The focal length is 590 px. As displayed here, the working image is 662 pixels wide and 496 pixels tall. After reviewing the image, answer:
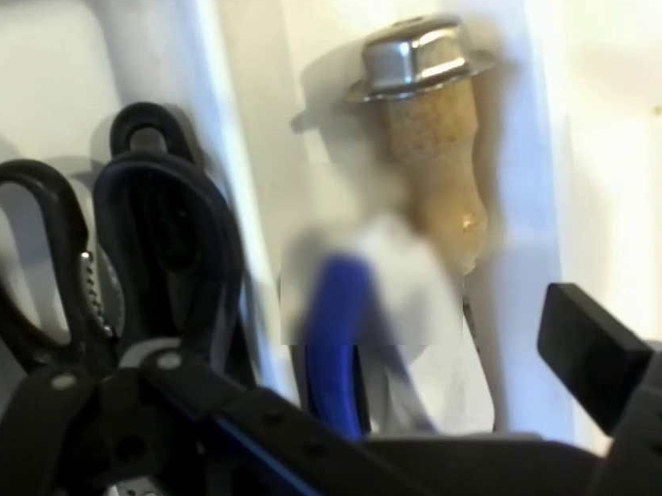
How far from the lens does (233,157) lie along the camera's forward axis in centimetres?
15.5

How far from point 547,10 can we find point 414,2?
0.148ft

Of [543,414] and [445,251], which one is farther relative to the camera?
[543,414]

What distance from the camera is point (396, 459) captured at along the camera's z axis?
9.2 centimetres

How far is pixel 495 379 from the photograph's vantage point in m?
0.238

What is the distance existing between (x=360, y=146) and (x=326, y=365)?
7.6 cm

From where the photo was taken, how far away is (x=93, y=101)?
174 mm

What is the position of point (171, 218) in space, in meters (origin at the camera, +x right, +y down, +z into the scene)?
(-0.047, -0.009, 0.167)

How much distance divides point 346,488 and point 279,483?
0.035 ft

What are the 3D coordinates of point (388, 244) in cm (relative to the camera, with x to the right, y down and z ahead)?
(1.7, -0.1, 18.5)

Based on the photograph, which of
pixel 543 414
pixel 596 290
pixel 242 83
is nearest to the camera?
pixel 242 83

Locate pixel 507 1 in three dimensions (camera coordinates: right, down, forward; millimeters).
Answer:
(52, -74, 182)

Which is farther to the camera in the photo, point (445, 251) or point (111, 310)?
point (445, 251)

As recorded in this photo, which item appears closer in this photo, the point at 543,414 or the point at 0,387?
the point at 0,387

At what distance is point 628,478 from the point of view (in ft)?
0.266

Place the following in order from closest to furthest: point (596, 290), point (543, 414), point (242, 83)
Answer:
point (242, 83) → point (543, 414) → point (596, 290)

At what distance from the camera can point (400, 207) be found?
0.198m

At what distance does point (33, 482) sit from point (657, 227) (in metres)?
0.251

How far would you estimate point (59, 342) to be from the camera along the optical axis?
181 mm

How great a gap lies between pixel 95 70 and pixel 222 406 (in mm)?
125

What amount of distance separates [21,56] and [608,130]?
0.692 feet

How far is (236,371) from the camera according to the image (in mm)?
181

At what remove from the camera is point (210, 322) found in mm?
131
